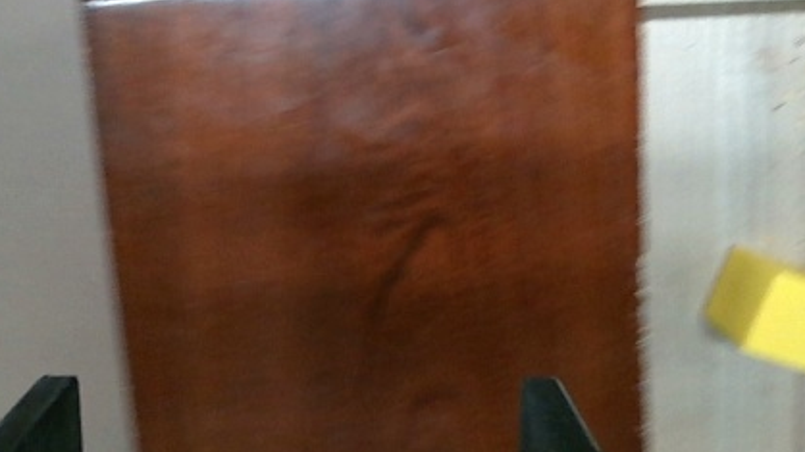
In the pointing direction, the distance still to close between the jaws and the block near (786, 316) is 0.235 meters.
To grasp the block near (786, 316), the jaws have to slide right.
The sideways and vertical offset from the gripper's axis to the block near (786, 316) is 0.249 meters right and 0.065 meters down.
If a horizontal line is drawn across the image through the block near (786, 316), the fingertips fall below it.
